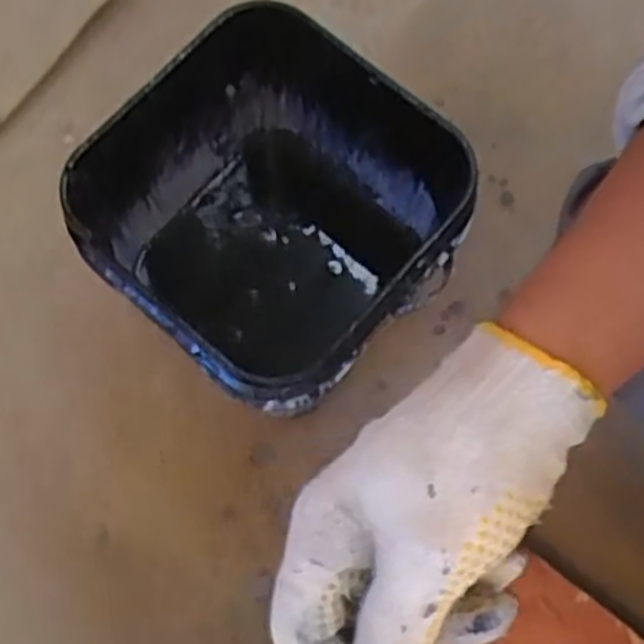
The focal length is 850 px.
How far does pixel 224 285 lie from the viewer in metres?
0.633

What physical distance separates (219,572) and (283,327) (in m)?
0.187

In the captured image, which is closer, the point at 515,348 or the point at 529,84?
the point at 515,348

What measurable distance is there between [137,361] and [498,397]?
16.70 inches

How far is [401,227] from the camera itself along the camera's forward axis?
2.151 ft

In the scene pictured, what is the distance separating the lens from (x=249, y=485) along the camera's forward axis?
64.3 centimetres

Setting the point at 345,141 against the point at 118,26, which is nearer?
the point at 345,141

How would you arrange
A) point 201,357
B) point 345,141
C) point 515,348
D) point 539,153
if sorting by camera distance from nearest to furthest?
1. point 515,348
2. point 201,357
3. point 345,141
4. point 539,153

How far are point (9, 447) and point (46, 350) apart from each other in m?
0.079

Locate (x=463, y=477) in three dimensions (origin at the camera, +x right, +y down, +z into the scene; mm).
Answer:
(48, 53, 292)

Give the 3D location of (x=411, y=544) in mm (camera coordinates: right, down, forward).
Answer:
(30, 74, 287)

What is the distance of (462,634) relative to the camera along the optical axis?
32.4cm

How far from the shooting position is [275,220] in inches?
26.18

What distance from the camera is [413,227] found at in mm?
640

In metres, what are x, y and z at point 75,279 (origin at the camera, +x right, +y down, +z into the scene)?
(-0.198, -0.034, 0.676)

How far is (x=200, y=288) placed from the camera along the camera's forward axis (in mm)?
624

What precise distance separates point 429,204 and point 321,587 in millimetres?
343

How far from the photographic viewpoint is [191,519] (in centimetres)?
63.9

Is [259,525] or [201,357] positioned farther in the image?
[259,525]

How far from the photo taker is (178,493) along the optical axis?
25.38 inches

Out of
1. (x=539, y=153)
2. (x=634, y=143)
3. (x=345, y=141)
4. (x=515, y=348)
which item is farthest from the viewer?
(x=539, y=153)

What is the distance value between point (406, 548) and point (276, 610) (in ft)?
0.205

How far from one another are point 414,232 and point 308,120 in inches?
4.62
